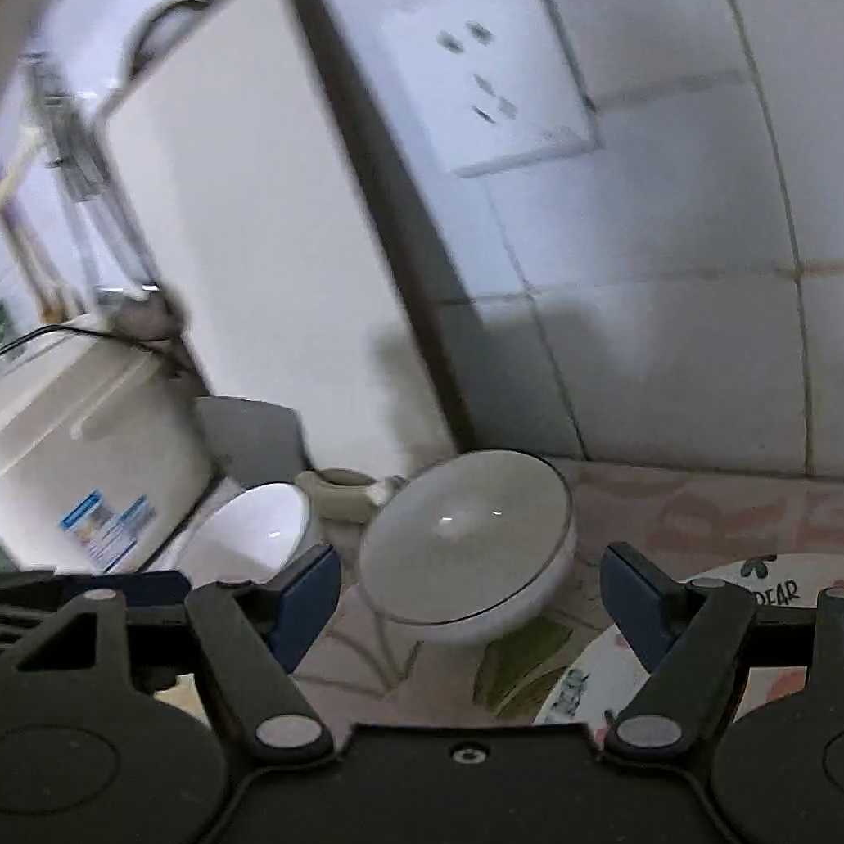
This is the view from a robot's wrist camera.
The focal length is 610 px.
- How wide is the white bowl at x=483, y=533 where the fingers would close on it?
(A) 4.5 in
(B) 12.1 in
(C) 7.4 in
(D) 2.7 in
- (A)
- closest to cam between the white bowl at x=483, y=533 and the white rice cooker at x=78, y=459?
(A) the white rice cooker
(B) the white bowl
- (B)
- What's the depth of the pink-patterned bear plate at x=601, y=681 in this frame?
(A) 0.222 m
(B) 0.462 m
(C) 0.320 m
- (A)
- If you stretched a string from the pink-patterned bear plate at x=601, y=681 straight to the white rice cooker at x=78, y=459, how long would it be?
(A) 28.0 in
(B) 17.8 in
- (B)
